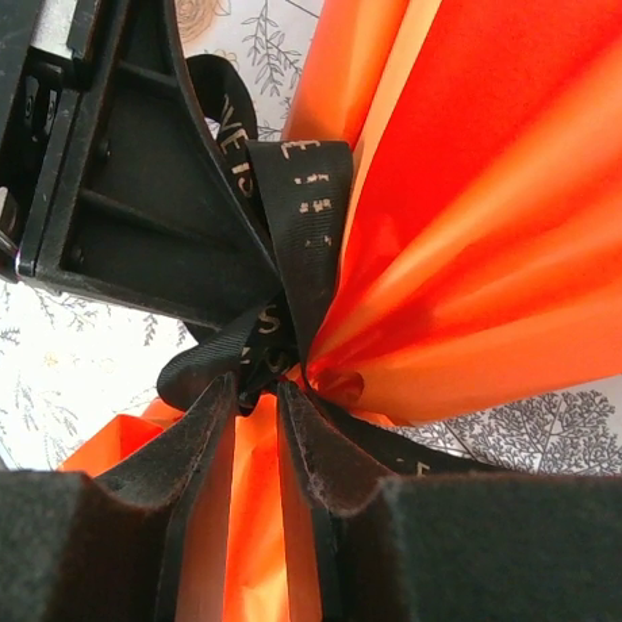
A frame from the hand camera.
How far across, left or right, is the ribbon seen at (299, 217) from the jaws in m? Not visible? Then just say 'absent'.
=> right by 0.012
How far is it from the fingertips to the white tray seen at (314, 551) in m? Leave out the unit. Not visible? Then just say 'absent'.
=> absent
